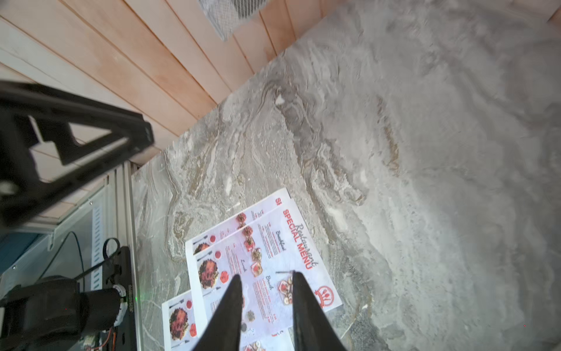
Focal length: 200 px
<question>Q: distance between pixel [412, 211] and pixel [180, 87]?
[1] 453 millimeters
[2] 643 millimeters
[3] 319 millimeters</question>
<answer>[1]</answer>
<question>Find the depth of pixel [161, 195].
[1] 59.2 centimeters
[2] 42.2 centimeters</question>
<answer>[2]</answer>
